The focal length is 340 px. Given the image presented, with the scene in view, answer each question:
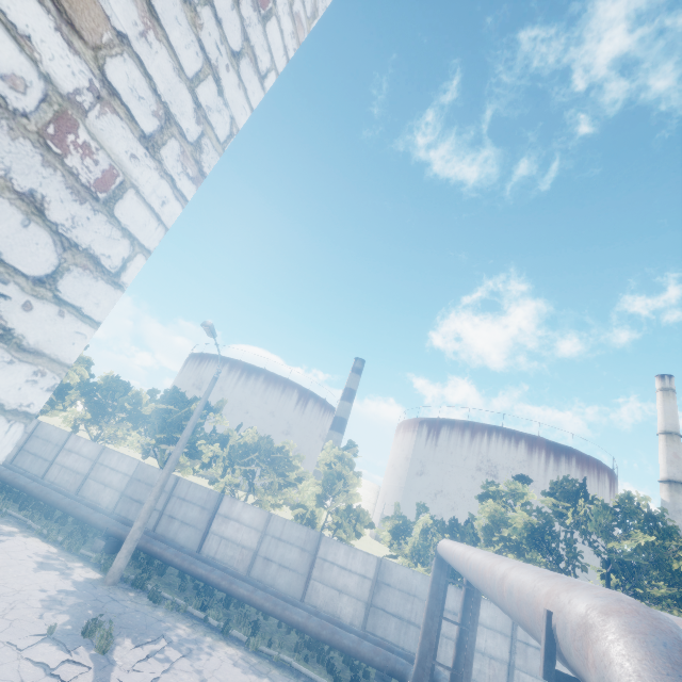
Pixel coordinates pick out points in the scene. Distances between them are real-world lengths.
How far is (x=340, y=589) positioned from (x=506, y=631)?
274 inches

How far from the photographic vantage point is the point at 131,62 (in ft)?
5.70

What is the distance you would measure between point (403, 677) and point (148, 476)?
51.3 feet

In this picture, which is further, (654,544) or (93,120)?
(654,544)

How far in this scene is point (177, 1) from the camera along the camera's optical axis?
1902mm

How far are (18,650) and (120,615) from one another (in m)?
3.42

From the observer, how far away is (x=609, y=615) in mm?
1890

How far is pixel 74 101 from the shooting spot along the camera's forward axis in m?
1.54

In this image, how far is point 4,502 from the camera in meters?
15.9

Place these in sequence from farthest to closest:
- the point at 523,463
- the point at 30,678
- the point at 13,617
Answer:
the point at 523,463, the point at 13,617, the point at 30,678

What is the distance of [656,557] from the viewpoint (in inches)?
578

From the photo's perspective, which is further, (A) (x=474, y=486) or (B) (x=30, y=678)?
(A) (x=474, y=486)

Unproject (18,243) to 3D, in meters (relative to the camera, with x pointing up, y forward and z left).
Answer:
(0.42, 1.45, 1.37)

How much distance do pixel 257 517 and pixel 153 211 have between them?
732 inches

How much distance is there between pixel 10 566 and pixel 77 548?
3.24 metres

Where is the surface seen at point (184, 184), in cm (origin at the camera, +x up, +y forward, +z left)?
(101, 221, 101)

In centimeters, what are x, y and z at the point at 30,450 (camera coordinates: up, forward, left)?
(-693, 2164, 1971)

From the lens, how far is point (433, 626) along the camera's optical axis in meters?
10.3

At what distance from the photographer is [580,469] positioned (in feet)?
235

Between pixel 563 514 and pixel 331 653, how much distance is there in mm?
13173

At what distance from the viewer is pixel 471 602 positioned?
1064cm

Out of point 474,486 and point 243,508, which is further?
point 474,486

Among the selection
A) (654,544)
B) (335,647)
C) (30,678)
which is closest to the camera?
(30,678)
